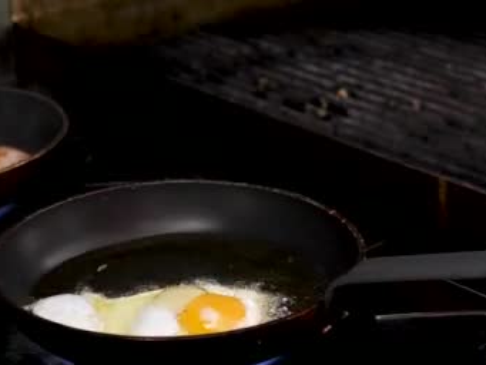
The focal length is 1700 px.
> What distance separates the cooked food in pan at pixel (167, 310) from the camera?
41.4in.
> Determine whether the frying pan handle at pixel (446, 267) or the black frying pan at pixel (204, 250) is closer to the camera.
The frying pan handle.
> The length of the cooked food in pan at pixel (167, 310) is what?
6.2in.
